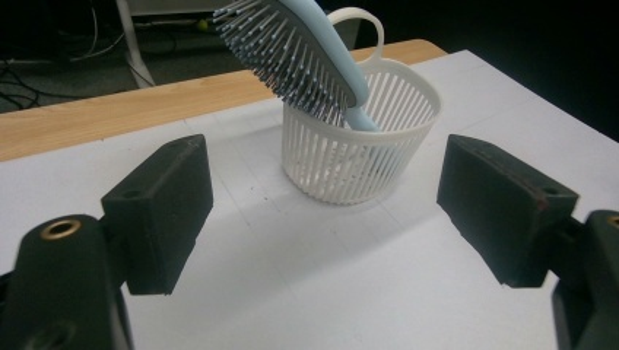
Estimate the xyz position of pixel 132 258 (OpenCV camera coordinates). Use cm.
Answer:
(-4.2, 2.0, 7.4)

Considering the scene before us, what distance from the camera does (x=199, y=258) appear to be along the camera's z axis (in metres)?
0.240

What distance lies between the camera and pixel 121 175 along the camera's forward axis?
278 millimetres

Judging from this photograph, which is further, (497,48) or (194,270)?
(497,48)

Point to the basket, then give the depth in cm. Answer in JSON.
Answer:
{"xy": [365, 143], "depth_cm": 23.2}

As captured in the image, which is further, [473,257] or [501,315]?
[473,257]

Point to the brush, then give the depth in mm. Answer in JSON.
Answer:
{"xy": [300, 47], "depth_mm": 179}

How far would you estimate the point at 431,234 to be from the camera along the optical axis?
0.295 metres

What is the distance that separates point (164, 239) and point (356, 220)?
0.752 ft

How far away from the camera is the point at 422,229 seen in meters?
0.296

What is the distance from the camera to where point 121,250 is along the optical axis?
7.1 centimetres

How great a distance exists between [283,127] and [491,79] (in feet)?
1.434

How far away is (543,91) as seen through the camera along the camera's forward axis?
669mm

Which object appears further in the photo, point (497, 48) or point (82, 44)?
point (82, 44)

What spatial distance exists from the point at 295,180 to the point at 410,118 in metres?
0.130

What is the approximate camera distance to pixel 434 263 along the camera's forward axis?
0.273 meters

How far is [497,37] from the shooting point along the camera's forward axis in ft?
2.313

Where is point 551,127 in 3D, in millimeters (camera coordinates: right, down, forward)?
(352, -70, 459)

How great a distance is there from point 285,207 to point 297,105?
0.327 ft
